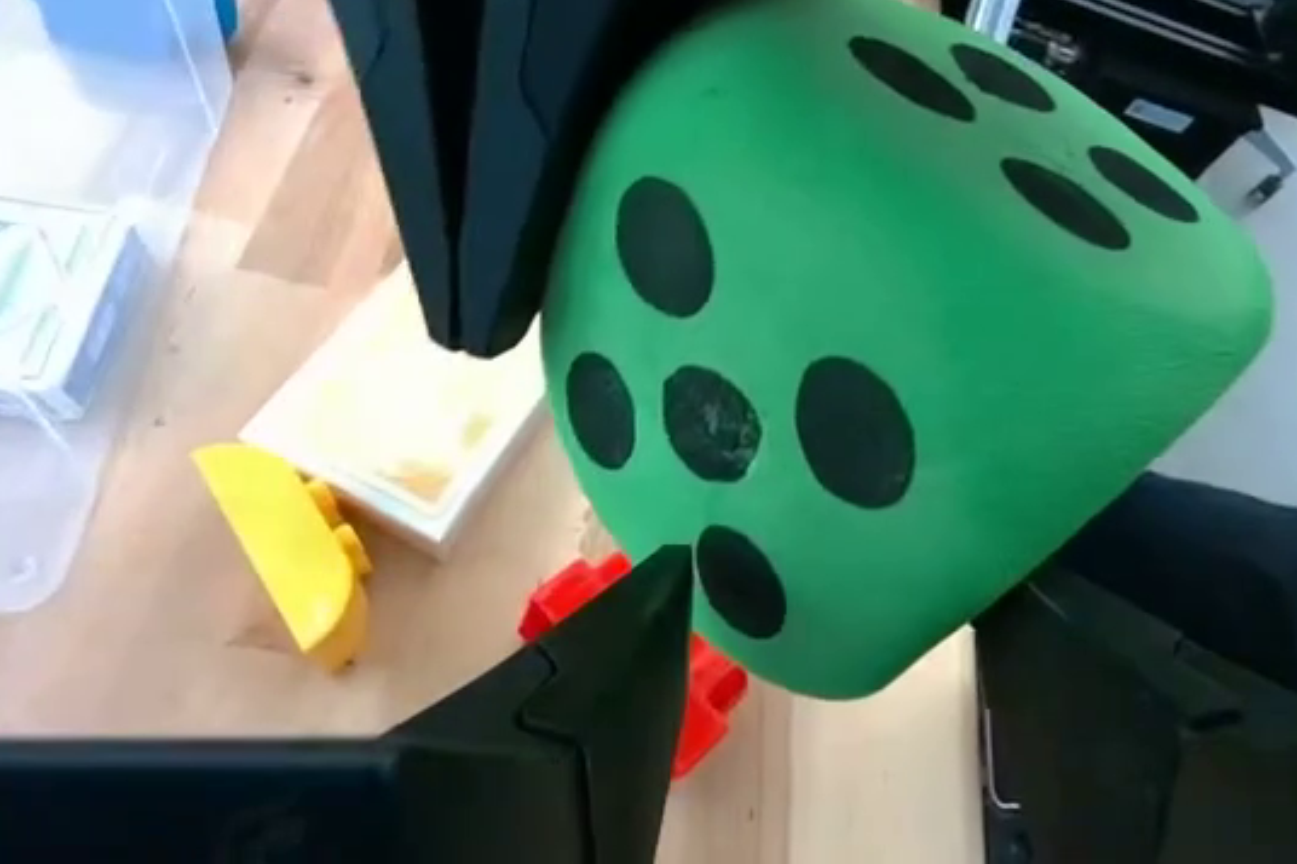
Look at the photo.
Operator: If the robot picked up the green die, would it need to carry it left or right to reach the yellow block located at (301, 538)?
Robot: left
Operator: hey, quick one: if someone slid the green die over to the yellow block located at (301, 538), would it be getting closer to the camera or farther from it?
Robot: farther
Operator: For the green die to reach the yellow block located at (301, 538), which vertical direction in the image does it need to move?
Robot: down
